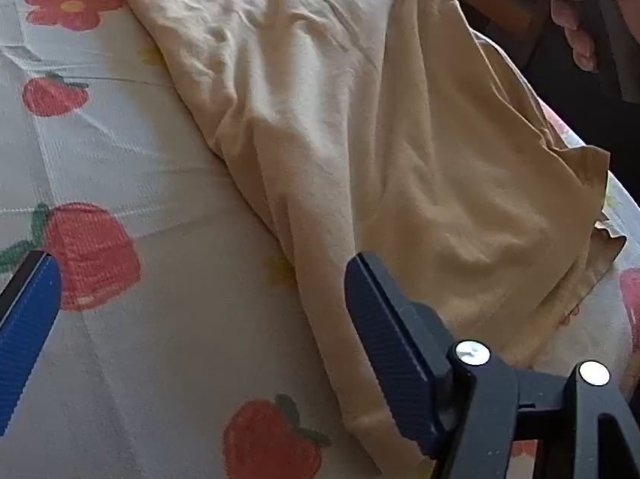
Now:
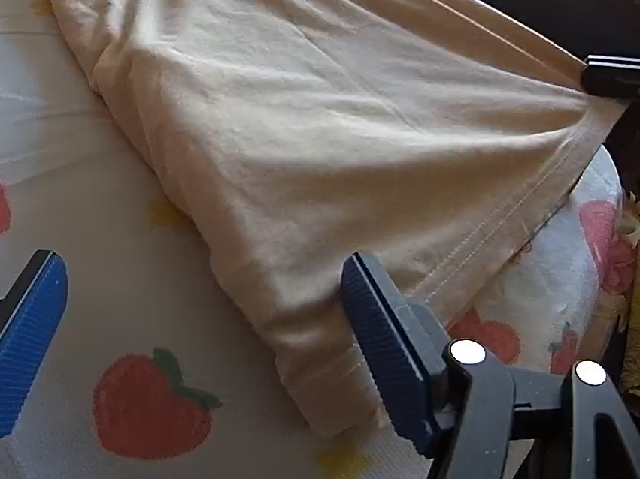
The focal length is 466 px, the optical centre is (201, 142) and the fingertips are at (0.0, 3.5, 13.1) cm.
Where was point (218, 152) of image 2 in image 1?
[329, 219]
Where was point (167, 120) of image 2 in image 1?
[289, 190]
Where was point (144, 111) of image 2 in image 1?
[267, 179]
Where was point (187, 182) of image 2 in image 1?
[302, 245]
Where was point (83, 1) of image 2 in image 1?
[197, 58]
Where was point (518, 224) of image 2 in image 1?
[565, 287]
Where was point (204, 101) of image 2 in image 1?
[319, 173]
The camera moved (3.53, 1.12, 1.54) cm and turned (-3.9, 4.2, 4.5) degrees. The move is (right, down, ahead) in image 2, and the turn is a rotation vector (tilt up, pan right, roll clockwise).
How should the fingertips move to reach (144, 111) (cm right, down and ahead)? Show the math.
Same point in image 1: (267, 179)
Lens distortion: small
Without the rotation = (267, 179) rotated by (3.9, -4.2, -4.5) degrees = (234, 143)
Parallax in x = 234 − 144 = 90 px
Pixels from centre = 234 − 201 = 33 px
Depth = (focal length × move right − pixels from centre × move ahead) ÷ parallax = (466 × 3.53 − 33 × 1.54) ÷ 90 = (1644.98 − 50.82) ÷ 90 = 1594.16 ÷ 90 = 17.7 cm
Right of the camera = (x − centre x) × depth ÷ focal length = (144 − 201) × 17.7 ÷ 466 = -2.2 cm
Down from the camera = (y − centre y) × depth ÷ focal length = (111 − 142) × 17.7 ÷ 466 = -1.2 cm
Offset = (right, down, depth) − fingertips = (-2.2, -1.2, 17.7) − (0.0, 3.5, 13.1) = (-2.2, -4.7, 4.6) cm
Would the fingertips close on that exact spot? no
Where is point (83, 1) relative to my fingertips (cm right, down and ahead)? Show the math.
Same point in image 1: (197, 58)
Lens distortion: too large to triangulate
Depth ≈ 22.3 cm
Right of the camera ≈ -6.0 cm
Down from the camera ≈ -7.1 cm
Offset = (right, down, depth) − fingertips = (-6.0, -7.1, 22.3) − (0.0, 3.5, 13.1) = (-6.0, -10.6, 9.2) cm
Would the fingertips close on that exact spot? no
